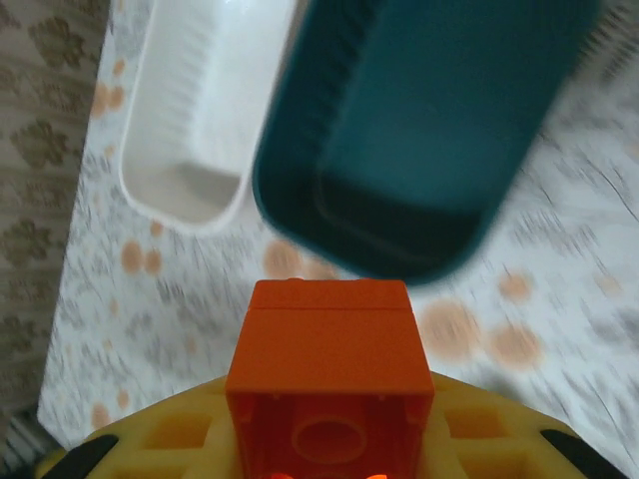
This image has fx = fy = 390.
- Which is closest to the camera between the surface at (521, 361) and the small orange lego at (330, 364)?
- Weighing the surface at (521, 361) against the small orange lego at (330, 364) for camera distance, the nearer is the small orange lego at (330, 364).
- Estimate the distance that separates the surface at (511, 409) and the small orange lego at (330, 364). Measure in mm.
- In the real scene, the surface at (511, 409) and the small orange lego at (330, 364) are separated by 34 millimeters, point to point.
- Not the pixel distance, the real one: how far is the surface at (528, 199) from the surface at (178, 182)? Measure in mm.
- The distance of the surface at (528, 199) from the surface at (178, 182) is about 318 millimeters.
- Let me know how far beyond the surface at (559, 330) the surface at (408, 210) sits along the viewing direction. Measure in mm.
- Measured from the camera, the surface at (408, 210) sits behind the surface at (559, 330) by 49 millimeters.
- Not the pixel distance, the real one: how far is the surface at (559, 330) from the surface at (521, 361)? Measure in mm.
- The direct distance between the surface at (559, 330) and the surface at (521, 361) works out to 30 millimeters.
